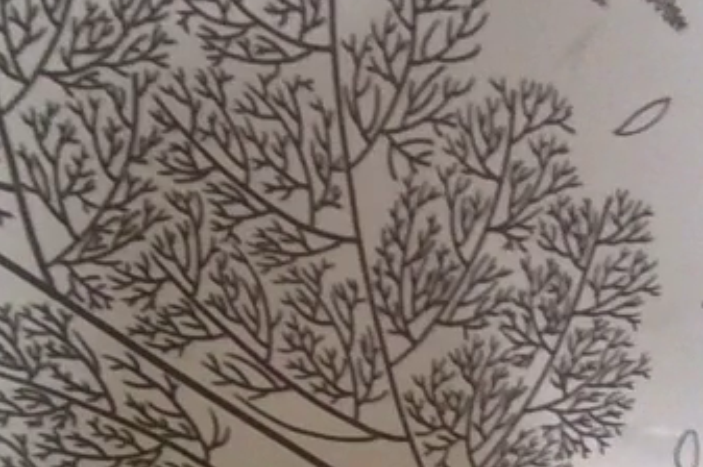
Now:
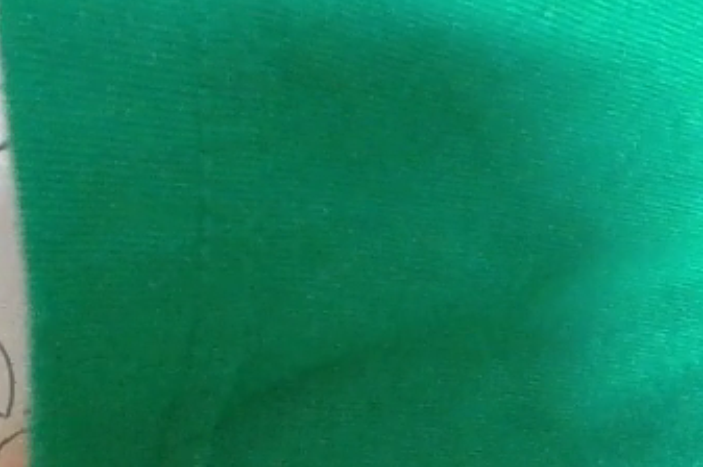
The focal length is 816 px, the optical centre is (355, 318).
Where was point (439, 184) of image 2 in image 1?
out of view
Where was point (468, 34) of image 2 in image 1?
out of view
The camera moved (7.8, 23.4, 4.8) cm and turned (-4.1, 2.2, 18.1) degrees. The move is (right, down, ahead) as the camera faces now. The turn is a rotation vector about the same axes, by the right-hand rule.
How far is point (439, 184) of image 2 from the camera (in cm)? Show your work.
Same point in image 1: out of view, so can't triangulate
Estimated depth ≈ 9.5 cm
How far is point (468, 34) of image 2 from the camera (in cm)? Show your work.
Same point in image 1: out of view, so can't triangulate
Estimated depth ≈ 9.3 cm
